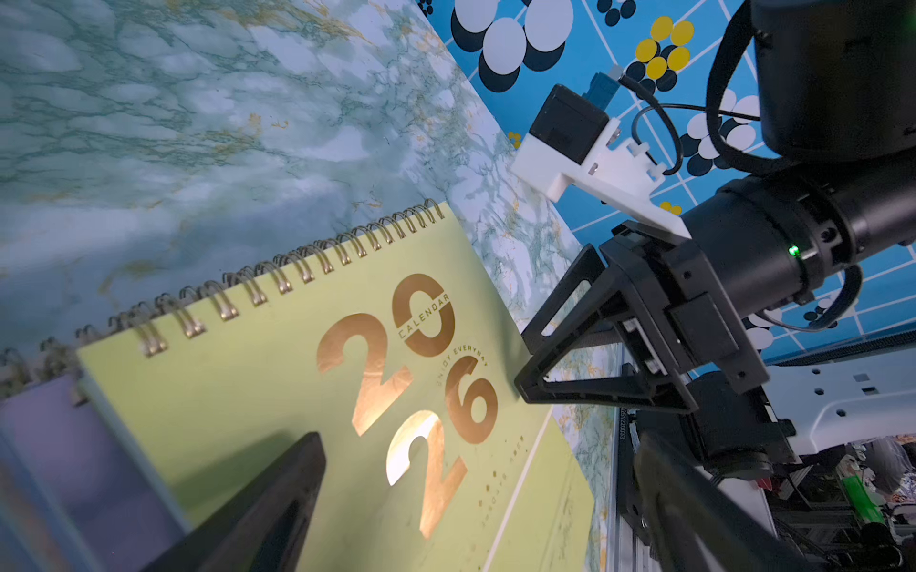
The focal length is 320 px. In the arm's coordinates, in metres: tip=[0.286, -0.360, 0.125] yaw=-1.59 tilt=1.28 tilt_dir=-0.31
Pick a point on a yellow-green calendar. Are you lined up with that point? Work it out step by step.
Yellow-green calendar: pixel (364, 344)
Going straight down, the gripper lands at: (393, 470)
Gap right in the image ≈ -0.024 m
Gap up in the image ≈ 0.038 m
Image right, in the arm's axes = (cos(yaw), sin(yaw)) = (cos(-1.59), sin(-1.59)) = (-0.019, -1.000)
Image up, in the arm's axes = (-sin(yaw), cos(yaw)) = (1.000, -0.019)
Move = gap right × image right + gap up × image up = -0.024 × (-0.019, -1.000) + 0.038 × (1.000, -0.019) = (0.038, 0.023) m
Target = tip + move = (0.286, -0.360) + (0.038, 0.023) = (0.324, -0.337) m
Distance to move = √(0.038² + 0.023²) = 0.044 m
Lined up (within 0.02 m)? 0.044 ≥ 0.02, so no
